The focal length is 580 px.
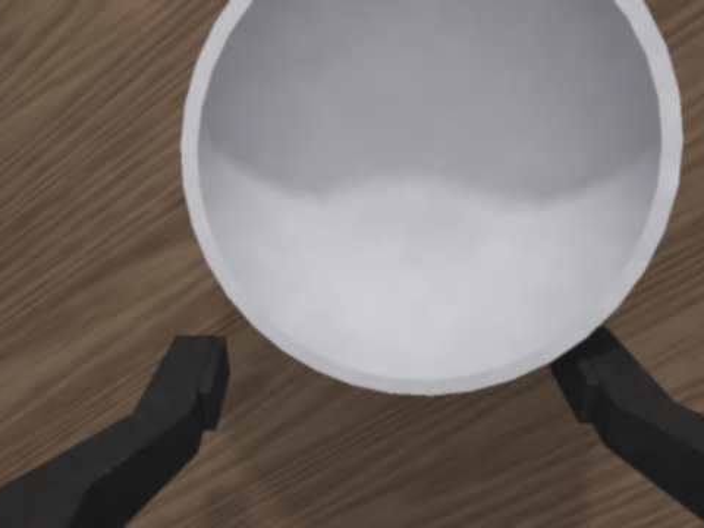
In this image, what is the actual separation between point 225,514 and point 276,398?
0.036m

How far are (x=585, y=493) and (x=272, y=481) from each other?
2.98 inches

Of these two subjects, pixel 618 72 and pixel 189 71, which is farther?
pixel 189 71

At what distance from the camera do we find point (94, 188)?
13.7 centimetres

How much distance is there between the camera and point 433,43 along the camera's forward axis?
118 mm

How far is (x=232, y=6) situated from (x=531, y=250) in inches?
2.88

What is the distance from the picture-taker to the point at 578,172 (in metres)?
0.114

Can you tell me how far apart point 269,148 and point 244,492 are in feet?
0.289

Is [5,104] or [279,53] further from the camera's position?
[5,104]

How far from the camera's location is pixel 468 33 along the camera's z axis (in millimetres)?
115

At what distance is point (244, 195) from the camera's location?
11.7 centimetres

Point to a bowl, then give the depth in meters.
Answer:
[430,178], 0.124 meters

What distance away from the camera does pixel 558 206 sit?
11.8 cm

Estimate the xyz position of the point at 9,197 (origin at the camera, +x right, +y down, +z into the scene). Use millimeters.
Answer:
(-84, -16, 140)

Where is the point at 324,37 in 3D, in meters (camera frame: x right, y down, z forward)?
(-0.005, -0.045, 0.115)

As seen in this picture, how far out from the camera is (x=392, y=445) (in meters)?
0.142

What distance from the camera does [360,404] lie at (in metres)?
0.141
